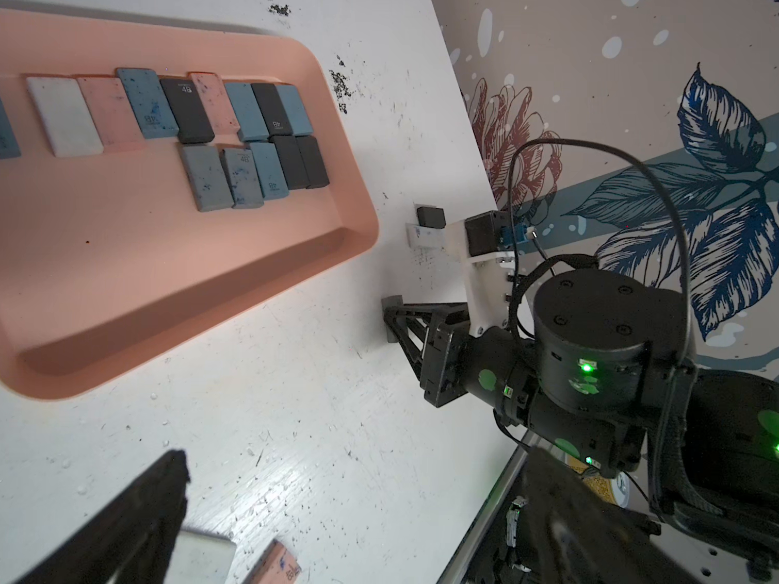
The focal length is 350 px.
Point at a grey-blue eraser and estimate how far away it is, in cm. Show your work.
Position in the image: (209, 185)
Endpoints: (197, 145), (217, 209)
Span in the image = sqrt((217 - 197)^2 + (209 - 145)^2) = 67 px
Physical span ≈ 4.7 cm
Distance = focal length * physical span / span in the image = 350 * 4.7 / 67 = 24.6 cm
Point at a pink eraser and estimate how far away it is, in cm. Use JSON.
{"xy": [103, 90], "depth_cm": 22.7}
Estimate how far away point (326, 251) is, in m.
0.334
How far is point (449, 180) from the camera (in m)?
0.506
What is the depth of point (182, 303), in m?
0.243
